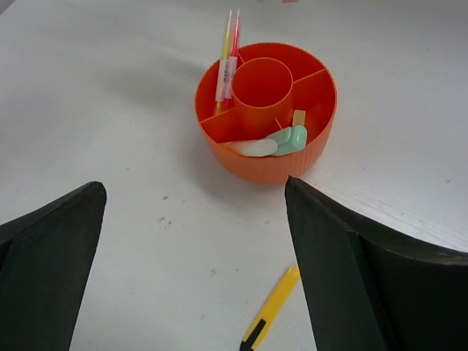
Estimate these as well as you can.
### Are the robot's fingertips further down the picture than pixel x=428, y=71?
Yes

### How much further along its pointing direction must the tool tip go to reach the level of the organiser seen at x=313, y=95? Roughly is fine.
20 centimetres

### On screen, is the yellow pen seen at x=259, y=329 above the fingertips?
No

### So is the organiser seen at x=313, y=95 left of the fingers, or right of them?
Right

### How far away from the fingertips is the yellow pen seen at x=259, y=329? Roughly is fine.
26 centimetres

